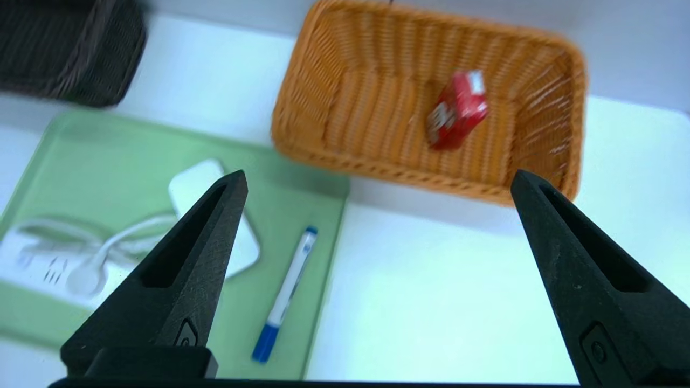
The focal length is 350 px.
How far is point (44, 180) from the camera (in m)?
0.42
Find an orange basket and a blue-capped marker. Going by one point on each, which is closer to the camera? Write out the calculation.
Orange basket: at (379, 53), depth ≈ 42.4 cm
Blue-capped marker: at (269, 333), depth ≈ 35.4 cm
Comparison: 35.4 < 42.4
Closer to the camera: blue-capped marker
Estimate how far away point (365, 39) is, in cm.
41.1
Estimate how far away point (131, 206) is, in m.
0.41
